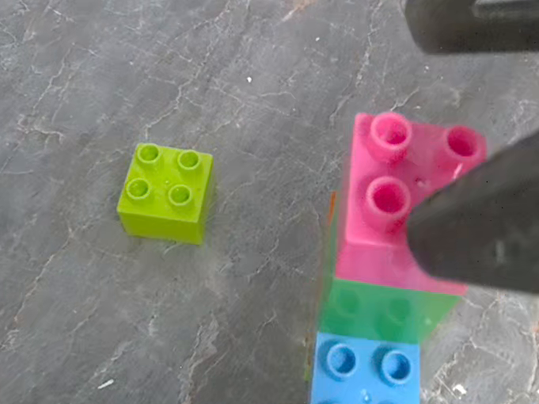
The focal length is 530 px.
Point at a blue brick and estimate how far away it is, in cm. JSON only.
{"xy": [362, 372], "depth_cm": 13.4}
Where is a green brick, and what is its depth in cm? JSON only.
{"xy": [167, 191], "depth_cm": 21.5}
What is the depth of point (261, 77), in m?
0.28
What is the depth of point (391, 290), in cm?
11.9
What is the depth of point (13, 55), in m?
0.26
